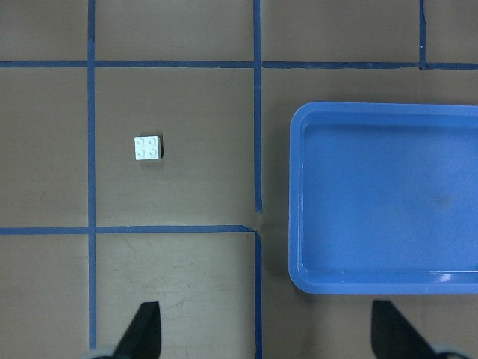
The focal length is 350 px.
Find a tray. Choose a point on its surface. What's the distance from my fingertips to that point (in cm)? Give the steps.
Where the fingertips would meet: pixel (267, 305), depth ≈ 16.0 cm
Tray: pixel (384, 186), depth ≈ 51.0 cm
Forward = object depth − fingertip depth = 51.0 − 16.0 = 35.0 cm
Right of the fingertips ≈ 19.9 cm
Down from the fingertips ≈ -4.9 cm
Distance = √(forward² + right² + down²) = √(35.0² + 19.9² + (-4.9)²) = 40.6 cm
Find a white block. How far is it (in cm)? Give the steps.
Position in the image: (146, 146)
Edge pixels: (135, 148), (159, 148)
Size in pixels = 159 − 135 = 24 px
Real size ≈ 3.4 cm
Distance from the camera = focal length × real size ÷ size in pixels = 350 × 3.4 ÷ 24 = 49.6 cm
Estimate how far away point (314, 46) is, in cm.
50.8
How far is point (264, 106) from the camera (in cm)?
50.6
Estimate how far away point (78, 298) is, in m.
0.500
